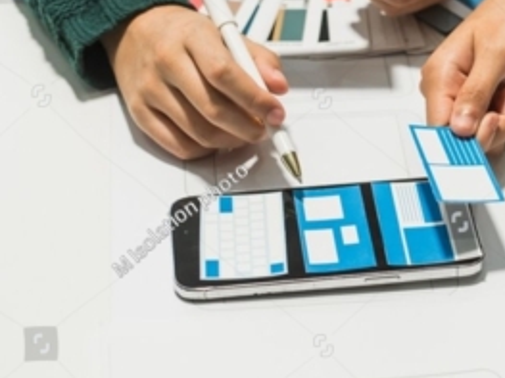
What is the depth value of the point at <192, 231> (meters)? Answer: Roughly 0.807 m.
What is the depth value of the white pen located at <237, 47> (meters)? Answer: Roughly 0.860 m.
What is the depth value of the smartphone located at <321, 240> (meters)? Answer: Roughly 0.805 m.
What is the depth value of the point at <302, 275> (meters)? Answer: Roughly 0.790 m.
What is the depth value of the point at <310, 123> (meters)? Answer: Roughly 0.887 m.
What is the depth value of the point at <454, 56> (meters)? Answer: Roughly 0.877 m.
